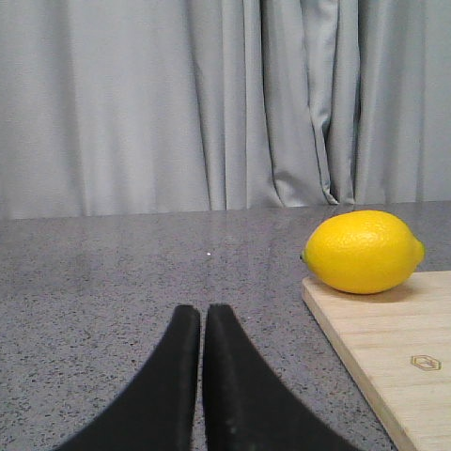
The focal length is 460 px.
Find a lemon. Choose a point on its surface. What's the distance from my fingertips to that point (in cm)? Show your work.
Where the fingertips would meet: at (201, 338), depth ≈ 11.6 cm
Lemon: at (364, 251), depth ≈ 35.0 cm
Ahead = object depth − fingertip depth = 35.0 − 11.6 = 23.4 cm
Right of the fingertips ≈ 12.1 cm
Down from the fingertips ≈ 0.1 cm
Distance = √(ahead² + right² + down²) = √(23.4² + 12.1² + 0.1²) = 26.3 cm
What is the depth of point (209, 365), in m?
0.10
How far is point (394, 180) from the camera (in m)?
0.77
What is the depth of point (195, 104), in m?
0.70
